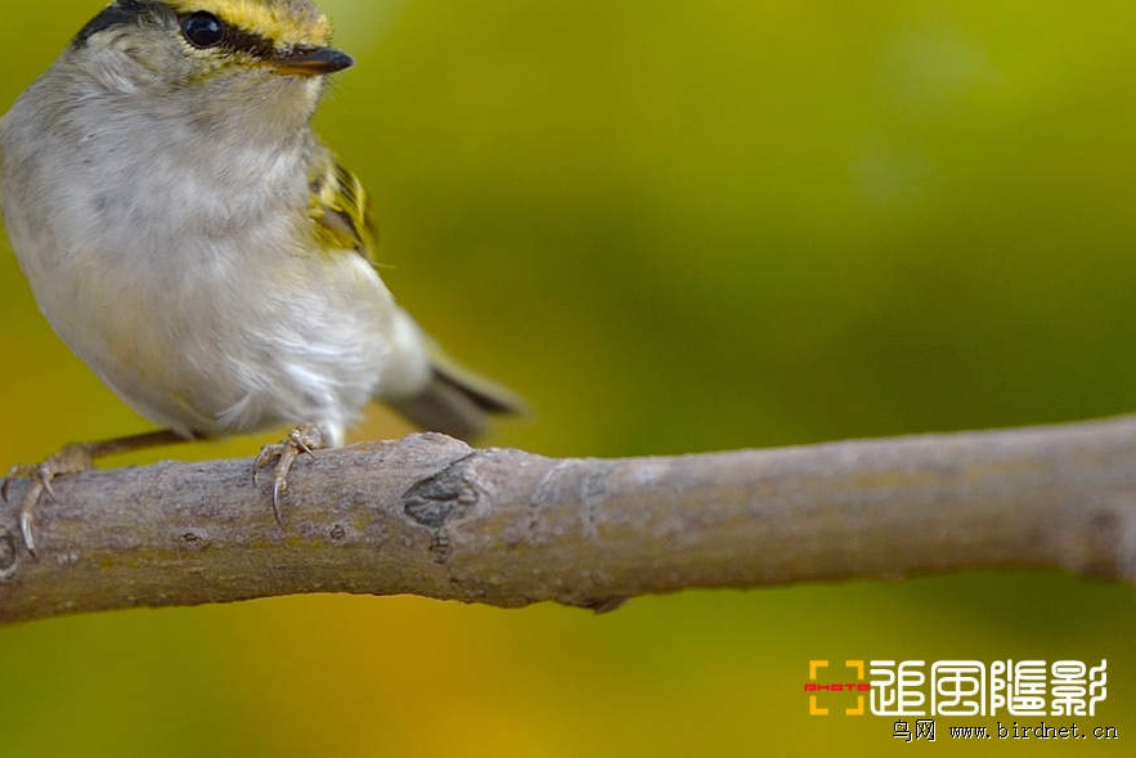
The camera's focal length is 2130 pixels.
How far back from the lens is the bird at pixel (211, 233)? 22.3 cm
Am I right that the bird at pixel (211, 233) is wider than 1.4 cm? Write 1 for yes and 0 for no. 1
